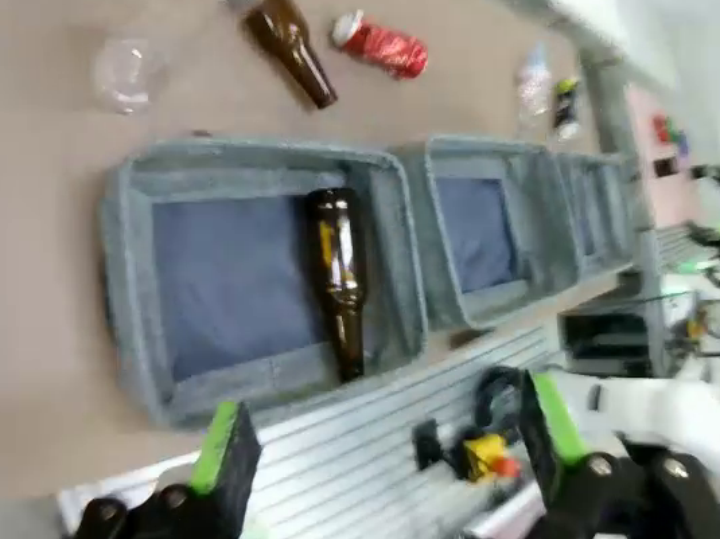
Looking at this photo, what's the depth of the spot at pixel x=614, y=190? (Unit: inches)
around 36.1 inches

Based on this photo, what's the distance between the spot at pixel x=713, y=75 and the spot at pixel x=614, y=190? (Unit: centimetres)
around 260.7 centimetres

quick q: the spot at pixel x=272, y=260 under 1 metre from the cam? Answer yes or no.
yes

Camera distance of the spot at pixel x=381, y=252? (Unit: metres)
around 0.516 metres

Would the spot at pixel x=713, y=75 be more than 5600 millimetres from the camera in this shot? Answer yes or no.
no

